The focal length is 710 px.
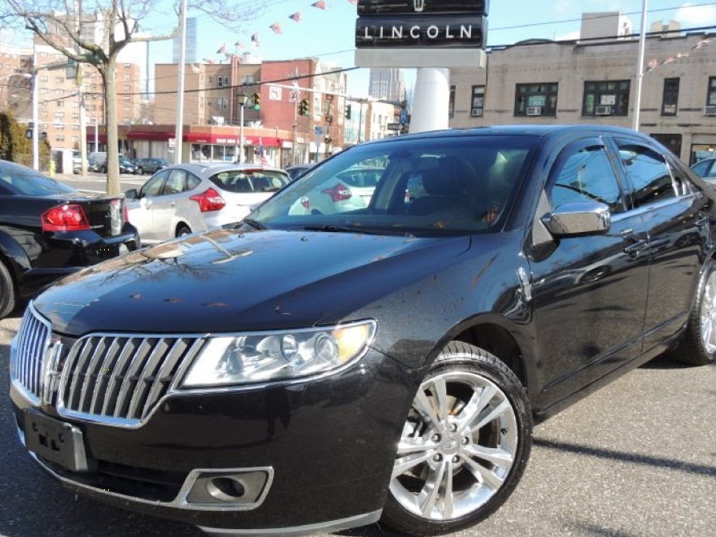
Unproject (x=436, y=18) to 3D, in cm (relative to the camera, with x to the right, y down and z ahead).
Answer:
(157, -496, 1422)

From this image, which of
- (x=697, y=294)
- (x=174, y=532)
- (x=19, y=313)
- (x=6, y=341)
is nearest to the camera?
(x=174, y=532)

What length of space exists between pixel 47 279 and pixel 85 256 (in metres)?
0.38

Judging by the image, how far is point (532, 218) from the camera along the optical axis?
126 inches

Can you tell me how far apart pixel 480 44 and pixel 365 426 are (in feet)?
42.7

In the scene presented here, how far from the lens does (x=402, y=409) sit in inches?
94.9

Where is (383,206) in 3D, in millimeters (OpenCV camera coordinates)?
(128, -313, 3624)

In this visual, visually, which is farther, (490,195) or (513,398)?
(490,195)

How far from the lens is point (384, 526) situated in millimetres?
2620

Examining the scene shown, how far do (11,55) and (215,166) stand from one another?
2667 inches

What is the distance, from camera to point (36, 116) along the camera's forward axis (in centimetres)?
3416

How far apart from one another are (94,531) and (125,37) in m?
18.4

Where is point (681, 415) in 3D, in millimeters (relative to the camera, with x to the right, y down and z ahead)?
(1852, 845, 4094)

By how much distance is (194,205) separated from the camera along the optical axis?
10156mm

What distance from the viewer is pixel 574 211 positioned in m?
3.15

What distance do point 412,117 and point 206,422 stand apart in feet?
43.5

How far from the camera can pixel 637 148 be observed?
4.38 m

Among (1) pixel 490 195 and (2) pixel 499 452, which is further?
(1) pixel 490 195

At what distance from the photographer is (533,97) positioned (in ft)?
151

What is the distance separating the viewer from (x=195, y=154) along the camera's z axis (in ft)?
243

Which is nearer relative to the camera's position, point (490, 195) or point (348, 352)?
point (348, 352)

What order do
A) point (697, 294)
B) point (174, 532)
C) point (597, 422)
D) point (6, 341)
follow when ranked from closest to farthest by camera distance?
point (174, 532) → point (597, 422) → point (697, 294) → point (6, 341)

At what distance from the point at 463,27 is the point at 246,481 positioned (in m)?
13.2
